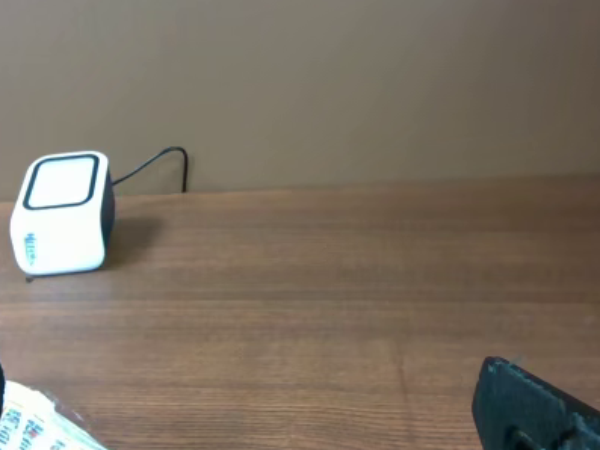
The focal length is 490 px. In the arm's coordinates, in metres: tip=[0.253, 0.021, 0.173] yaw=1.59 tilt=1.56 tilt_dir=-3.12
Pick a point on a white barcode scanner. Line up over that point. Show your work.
White barcode scanner: at (64, 215)
Spot straight below the gripper: below the image
Offset right in the image: about -0.182 m
Offset up in the image: about 0.349 m
Image right, in the arm's axes = (cos(yaw), sin(yaw)) = (cos(1.59), sin(1.59)) = (-0.019, 1.000)
Image up, in the arm's axes = (-sin(yaw), cos(yaw)) = (-1.000, -0.019)
Move = offset right * image right + offset up * image up = -0.182 * (-0.019, 1.000) + 0.349 * (-1.000, -0.019) = (-0.346, -0.189) m
New position = tip + move = (0.253, 0.021) + (-0.346, -0.189) = (-0.093, -0.168) m
Distance to move = sqrt((-0.346)^2 + (-0.189)^2) = 0.394 m
Already lined up (within 0.02 m)? 0.394 >= 0.02, so no
